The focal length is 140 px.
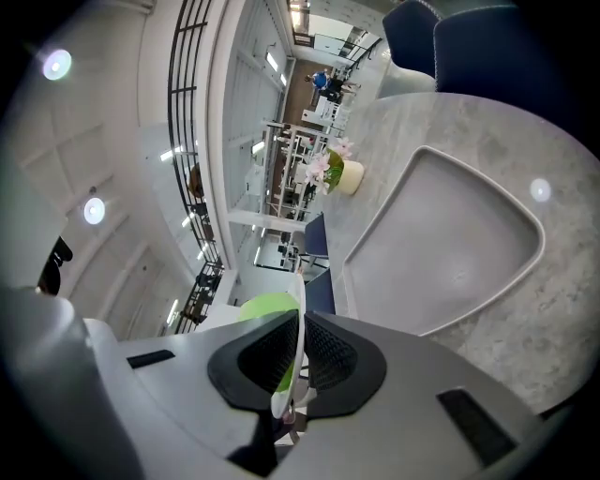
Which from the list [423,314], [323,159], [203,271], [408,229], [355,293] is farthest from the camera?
[203,271]

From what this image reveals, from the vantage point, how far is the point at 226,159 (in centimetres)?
234.6

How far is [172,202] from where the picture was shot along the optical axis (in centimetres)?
388.1

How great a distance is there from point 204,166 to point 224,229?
166.4cm

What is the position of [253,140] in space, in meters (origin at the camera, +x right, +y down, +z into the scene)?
(-1.413, -3.084, 3.545)

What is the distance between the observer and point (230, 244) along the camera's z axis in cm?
381.7

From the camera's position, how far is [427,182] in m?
0.192

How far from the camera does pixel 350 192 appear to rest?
51.2 cm

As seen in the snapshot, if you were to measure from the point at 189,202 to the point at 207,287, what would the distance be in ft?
9.393

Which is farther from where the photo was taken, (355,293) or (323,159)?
(323,159)

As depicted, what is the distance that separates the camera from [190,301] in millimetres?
3726

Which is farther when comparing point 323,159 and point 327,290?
point 327,290

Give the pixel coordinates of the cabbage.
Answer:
(267, 305)

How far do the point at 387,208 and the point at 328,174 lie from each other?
0.249 m

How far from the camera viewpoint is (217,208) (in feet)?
9.632

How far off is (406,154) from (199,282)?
5.758m

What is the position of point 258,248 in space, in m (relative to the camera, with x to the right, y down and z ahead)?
(-1.774, 0.228, 5.717)

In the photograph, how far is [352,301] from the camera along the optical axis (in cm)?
37.0
